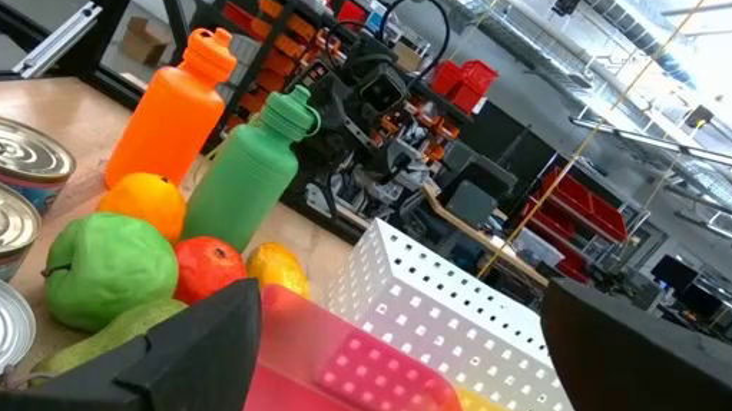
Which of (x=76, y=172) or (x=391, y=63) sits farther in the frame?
(x=391, y=63)

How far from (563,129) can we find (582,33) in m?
0.916

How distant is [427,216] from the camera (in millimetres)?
3192

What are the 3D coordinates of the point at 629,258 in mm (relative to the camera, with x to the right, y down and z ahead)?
(2704, 547, 4786)

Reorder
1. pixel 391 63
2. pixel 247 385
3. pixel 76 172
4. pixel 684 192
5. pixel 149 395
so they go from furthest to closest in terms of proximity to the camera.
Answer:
pixel 684 192 > pixel 391 63 > pixel 76 172 > pixel 247 385 > pixel 149 395

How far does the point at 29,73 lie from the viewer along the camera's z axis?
1.892 ft

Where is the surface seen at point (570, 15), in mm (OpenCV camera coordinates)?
(1935, -1801, 4441)

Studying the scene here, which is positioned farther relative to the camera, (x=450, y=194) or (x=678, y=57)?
(x=678, y=57)

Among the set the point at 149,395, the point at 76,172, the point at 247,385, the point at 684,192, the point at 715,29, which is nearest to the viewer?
the point at 149,395

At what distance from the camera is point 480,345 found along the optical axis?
0.399 meters

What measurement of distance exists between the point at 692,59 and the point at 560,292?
515.4cm

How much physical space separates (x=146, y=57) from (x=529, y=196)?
3.958 metres

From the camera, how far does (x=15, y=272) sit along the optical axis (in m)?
0.291

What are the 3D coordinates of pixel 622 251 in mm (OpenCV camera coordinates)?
(2587, 465, 4709)

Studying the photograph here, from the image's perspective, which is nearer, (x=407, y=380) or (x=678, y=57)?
(x=407, y=380)

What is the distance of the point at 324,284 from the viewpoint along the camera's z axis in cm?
58.9

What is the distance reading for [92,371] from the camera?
6.1cm

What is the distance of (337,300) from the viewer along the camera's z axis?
0.463 meters

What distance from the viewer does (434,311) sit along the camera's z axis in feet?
1.267

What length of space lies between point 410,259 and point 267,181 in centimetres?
20.0

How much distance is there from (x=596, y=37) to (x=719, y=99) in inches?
47.11

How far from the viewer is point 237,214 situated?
0.405m
